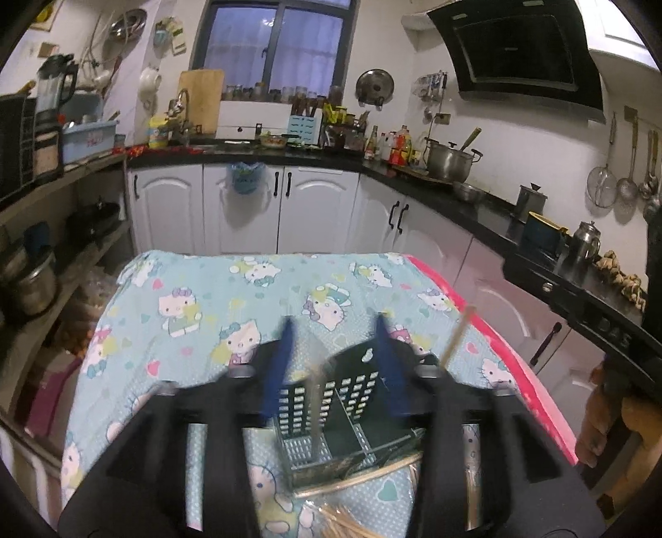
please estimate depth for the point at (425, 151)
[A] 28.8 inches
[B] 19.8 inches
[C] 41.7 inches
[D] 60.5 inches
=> [D] 60.5 inches
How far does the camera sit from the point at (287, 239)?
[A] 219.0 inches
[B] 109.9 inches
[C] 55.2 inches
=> [C] 55.2 inches
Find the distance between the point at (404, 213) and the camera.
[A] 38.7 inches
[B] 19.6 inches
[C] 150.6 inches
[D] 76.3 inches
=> [A] 38.7 inches
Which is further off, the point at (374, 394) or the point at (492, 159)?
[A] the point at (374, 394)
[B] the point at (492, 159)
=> [B] the point at (492, 159)
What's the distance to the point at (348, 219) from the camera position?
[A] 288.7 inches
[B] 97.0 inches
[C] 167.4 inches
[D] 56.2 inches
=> [D] 56.2 inches
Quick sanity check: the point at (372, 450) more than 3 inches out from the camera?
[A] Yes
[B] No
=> [A] Yes
